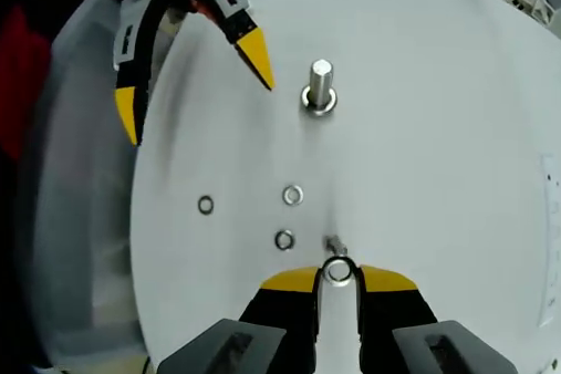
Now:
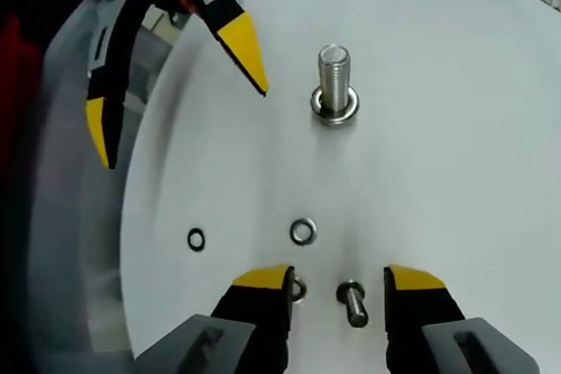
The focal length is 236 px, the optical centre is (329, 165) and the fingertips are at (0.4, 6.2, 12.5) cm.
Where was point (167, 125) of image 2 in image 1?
[174, 109]
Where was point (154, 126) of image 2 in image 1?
[162, 110]
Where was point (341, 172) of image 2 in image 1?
[322, 152]
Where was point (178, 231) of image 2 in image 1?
[190, 199]
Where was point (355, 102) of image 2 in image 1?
[334, 99]
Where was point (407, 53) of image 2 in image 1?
[381, 57]
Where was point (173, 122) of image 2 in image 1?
[179, 106]
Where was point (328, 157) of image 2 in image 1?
[312, 141]
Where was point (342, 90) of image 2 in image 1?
[325, 89]
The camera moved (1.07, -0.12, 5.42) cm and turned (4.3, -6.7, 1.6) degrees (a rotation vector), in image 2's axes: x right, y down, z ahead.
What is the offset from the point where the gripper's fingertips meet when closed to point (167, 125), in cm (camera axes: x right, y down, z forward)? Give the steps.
In image 1: (174, 109)
Lens distortion: noticeable, but triangulation still works here
Corrected for the turn = (174, 109) rotated by (-4.3, 6.7, -1.6) degrees = (211, 134)
Parallax in x = 211 - 167 = 44 px
Pixels from centre = 211 - 329 = -118 px
Depth = (focal length × move right - pixels from centre × move ahead) / parallax = (236 × 1.07 - (-118) × 5.42) / 44 = (252.52 - (-639.56)) / 44 = 892.08 / 44 = 20.3 cm
Right of the camera ≈ -17.0 cm
Down from the camera ≈ -4.2 cm
Offset = (right, down, depth) - fingertips = (-17.0, -4.2, 20.3) - (0.4, 6.2, 12.5) = (-17.4, -10.4, 7.8) cm
Between the fingers? no
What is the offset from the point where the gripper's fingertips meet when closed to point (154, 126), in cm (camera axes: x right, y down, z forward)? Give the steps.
In image 1: (162, 110)
Lens distortion: noticeable, but triangulation still works here
Corrected for the turn = (162, 110) rotated by (-4.3, 6.7, -1.6) degrees = (201, 135)
Parallax in x = 201 - 154 = 47 px
Pixels from centre = 201 - 329 = -128 px
Depth = (focal length × move right - pixels from centre × move ahead) / parallax = (236 × 1.07 - (-128) × 5.42) / 47 = (252.52 - (-693.76)) / 47 = 946.28 / 47 = 20.1 cm
Right of the camera ≈ -18.9 cm
Down from the camera ≈ -4.2 cm
Offset = (right, down, depth) - fingertips = (-18.9, -4.2, 20.1) - (0.4, 6.2, 12.5) = (-19.3, -10.4, 7.6) cm
Between the fingers? no
